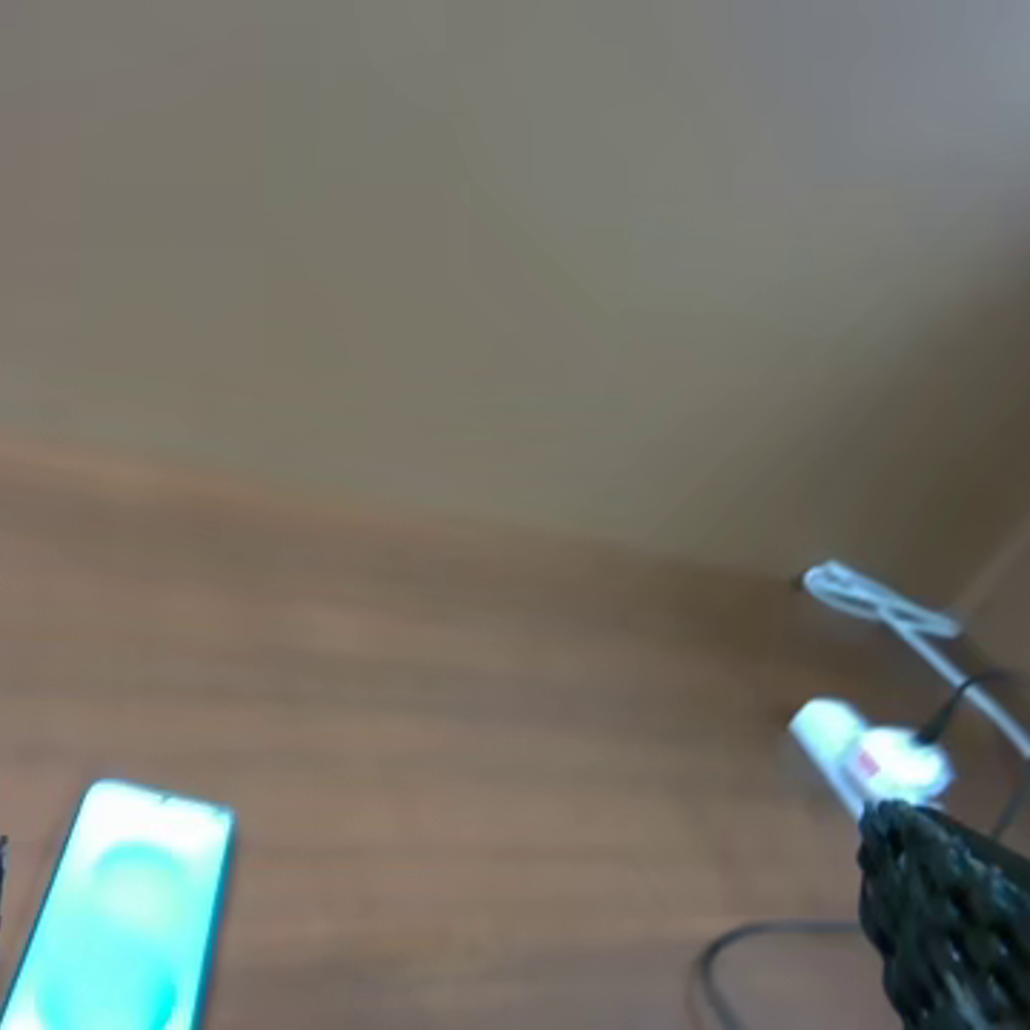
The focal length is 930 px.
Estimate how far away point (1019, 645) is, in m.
0.968
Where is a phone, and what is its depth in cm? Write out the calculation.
Position in the image: (127, 902)
Opposite edges: (44, 901), (216, 934)
Size in the image = √((216 - 44)² + (934 - 901)²) = 175 px
True size ≈ 7.1 cm
Depth = focal length × true size / size in the image = 930 × 7.1 / 175 = 37.7 cm
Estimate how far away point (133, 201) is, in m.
0.550
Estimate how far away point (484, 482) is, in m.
0.758
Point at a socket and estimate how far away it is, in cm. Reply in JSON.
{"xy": [854, 751], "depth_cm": 66.3}
